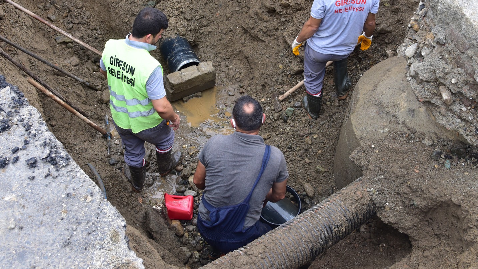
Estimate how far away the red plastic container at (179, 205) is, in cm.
358.6
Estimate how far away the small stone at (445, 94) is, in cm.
249.2
